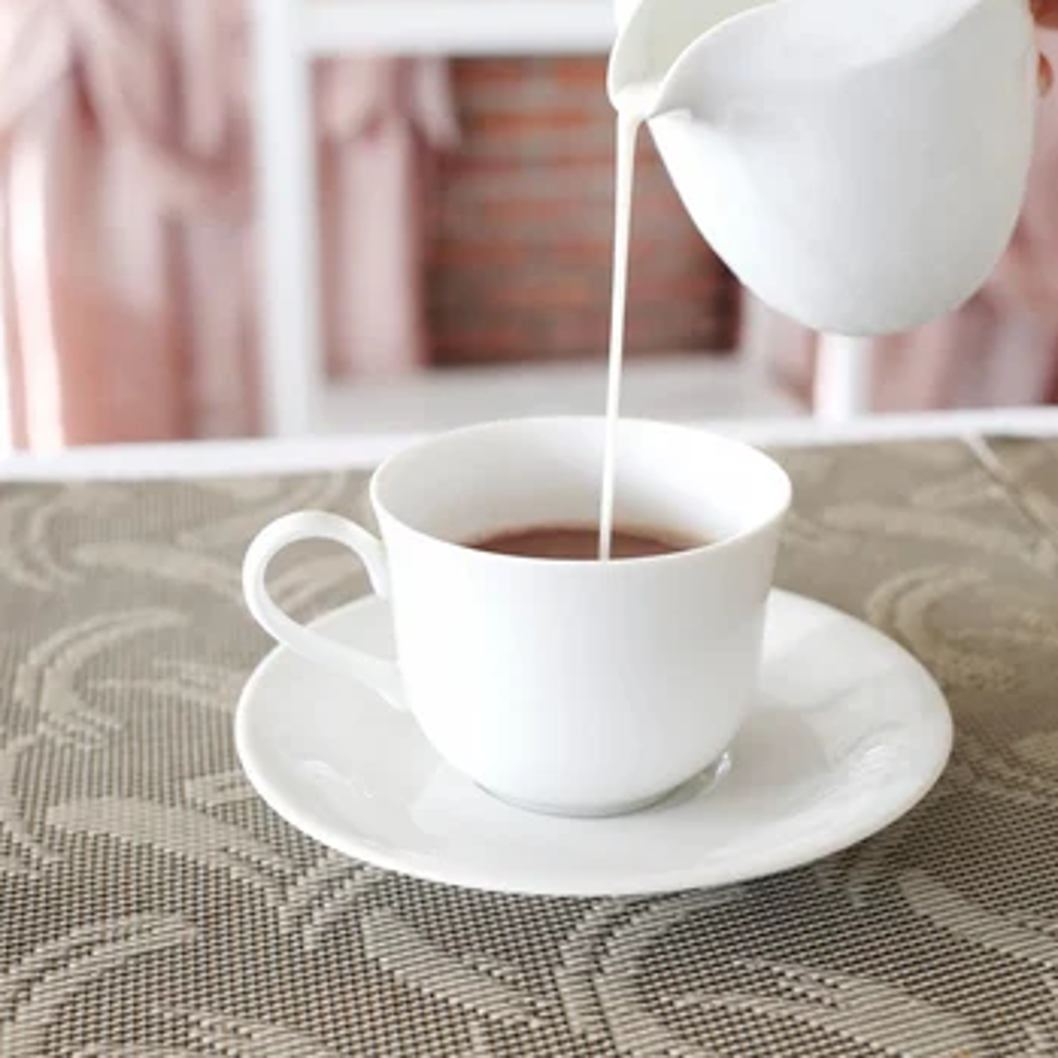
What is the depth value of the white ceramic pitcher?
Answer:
59.2 cm.
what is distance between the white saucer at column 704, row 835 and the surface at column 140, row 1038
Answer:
12.0 cm.
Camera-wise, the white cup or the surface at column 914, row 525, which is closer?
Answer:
The white cup.
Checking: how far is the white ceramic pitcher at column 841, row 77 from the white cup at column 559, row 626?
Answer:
12.1 cm.
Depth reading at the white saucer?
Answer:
60.1 cm.
